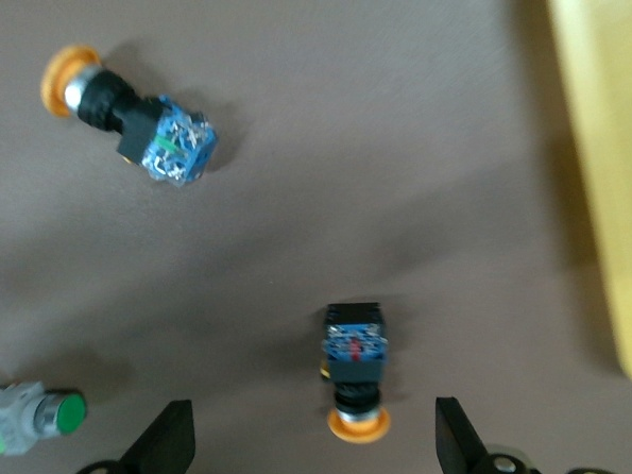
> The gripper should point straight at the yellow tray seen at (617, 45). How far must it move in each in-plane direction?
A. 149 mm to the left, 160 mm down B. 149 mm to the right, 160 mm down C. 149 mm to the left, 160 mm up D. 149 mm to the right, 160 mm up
D. 149 mm to the right, 160 mm up
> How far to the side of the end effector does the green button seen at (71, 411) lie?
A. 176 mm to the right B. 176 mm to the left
B. 176 mm to the left
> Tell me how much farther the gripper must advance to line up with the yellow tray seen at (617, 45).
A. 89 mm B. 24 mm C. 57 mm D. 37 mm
C. 57 mm
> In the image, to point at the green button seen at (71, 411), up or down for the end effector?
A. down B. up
A. down
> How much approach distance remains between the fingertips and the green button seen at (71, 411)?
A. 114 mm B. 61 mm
A. 114 mm
